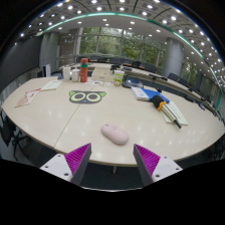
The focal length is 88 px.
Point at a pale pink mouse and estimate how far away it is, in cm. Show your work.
Location: (114, 134)
Opposite edges: (103, 124), (126, 142)
Apparent span = sqrt((126 - 103)^2 + (142 - 124)^2) = 29 px
Actual span: about 10.2 cm
Distance from the camera = focal length * actual span / apparent span = 88 * 10.2 / 29 = 31.0 cm
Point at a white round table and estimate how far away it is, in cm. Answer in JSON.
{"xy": [60, 119], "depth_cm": 33.3}
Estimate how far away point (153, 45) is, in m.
3.785
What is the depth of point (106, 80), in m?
0.805
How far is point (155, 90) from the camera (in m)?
0.822
